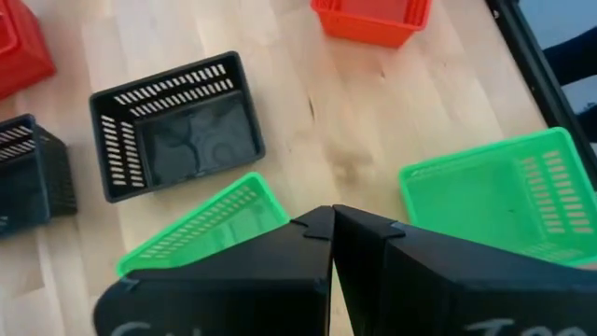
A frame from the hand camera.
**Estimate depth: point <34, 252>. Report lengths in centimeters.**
The depth is 32.5 centimeters.

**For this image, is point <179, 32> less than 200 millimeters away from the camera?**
no

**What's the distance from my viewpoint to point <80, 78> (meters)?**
Depth: 0.352 meters.

